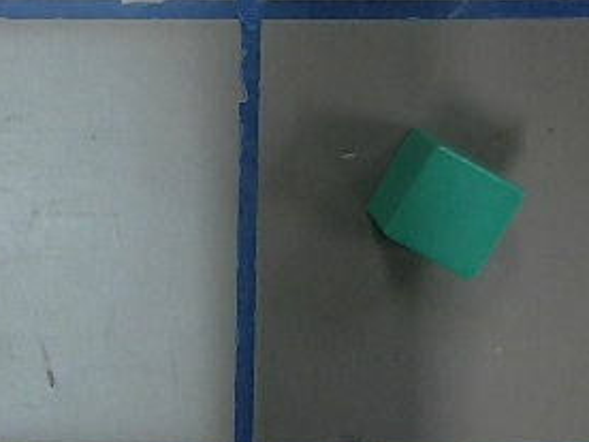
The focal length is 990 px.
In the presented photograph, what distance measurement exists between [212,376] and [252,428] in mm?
37

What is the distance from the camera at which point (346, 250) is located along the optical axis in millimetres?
521

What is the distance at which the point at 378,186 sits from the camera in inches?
20.15

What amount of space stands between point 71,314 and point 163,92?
0.415ft

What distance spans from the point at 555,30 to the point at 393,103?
87 mm

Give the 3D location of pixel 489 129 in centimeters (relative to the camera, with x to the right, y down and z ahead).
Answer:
(9.8, -4.7, 51.2)

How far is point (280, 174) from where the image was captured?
1.659 feet

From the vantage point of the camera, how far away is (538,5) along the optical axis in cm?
49.8

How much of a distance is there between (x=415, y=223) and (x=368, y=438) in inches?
5.72

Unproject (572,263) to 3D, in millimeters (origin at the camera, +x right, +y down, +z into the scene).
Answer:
(144, 21, 538)

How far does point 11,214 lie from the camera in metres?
0.49

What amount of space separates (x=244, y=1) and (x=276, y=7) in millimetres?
16

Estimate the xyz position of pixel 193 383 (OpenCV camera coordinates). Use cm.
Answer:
(-5.4, 8.6, 53.1)

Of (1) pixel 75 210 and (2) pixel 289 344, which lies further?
(2) pixel 289 344

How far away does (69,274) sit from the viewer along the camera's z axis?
50.7 cm

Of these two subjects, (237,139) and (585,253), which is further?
(585,253)

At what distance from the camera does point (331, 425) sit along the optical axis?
1.793 feet

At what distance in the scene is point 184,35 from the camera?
48.1 cm

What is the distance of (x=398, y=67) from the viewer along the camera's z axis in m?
0.50

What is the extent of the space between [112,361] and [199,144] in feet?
0.41

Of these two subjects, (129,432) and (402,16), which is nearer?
(402,16)
